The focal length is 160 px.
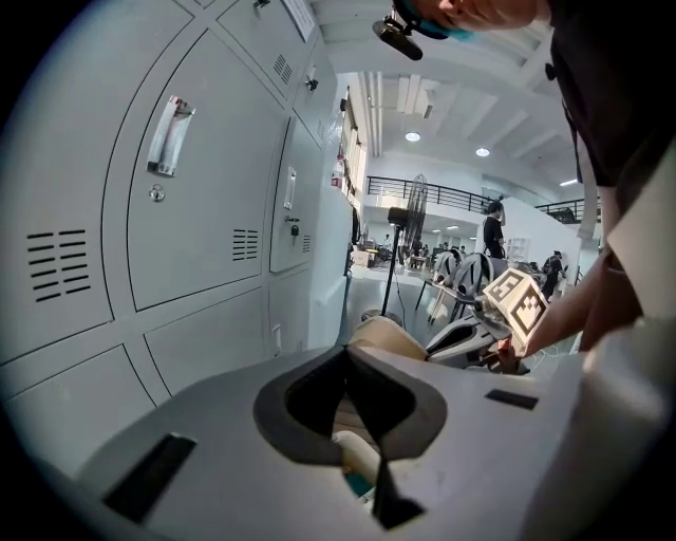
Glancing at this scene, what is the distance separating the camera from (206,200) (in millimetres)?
191

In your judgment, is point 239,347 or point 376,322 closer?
point 376,322

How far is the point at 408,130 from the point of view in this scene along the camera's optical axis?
3.81 metres

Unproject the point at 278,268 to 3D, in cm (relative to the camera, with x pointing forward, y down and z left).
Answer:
(40.6, -0.6, 16.8)

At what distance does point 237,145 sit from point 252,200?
0.364 feet

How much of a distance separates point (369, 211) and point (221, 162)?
212.58 inches

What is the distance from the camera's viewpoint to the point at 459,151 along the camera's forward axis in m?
3.99

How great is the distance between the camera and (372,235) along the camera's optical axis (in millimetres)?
5173

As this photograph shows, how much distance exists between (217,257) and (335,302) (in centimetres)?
72.6

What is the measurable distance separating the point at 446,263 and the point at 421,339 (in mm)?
901

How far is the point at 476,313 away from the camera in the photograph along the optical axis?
21.1 centimetres

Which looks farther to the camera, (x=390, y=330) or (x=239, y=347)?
(x=239, y=347)

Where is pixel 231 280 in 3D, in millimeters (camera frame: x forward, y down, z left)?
(273, 18, 212)

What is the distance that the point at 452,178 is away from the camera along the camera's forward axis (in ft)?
14.84

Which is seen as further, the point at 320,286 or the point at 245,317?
the point at 320,286

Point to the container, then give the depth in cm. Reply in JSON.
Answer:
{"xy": [386, 336], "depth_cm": 22.0}

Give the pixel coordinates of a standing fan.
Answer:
(413, 201)

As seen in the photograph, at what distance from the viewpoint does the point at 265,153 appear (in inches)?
11.16

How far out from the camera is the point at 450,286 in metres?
1.50
